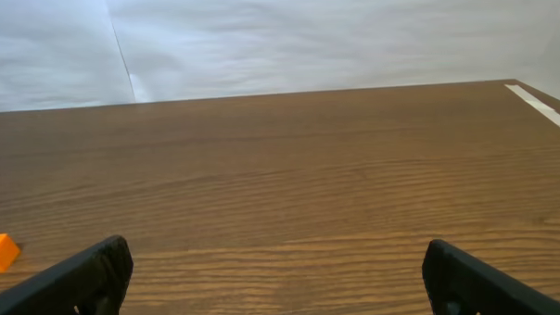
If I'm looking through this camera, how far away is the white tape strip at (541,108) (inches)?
21.1 in.
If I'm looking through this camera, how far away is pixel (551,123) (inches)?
19.3 in.
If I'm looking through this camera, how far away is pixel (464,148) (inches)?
17.3 in.
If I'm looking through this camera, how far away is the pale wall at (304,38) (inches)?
22.5 in.
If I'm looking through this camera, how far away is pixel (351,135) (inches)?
18.9 in.
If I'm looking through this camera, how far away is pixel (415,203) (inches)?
13.7 in.
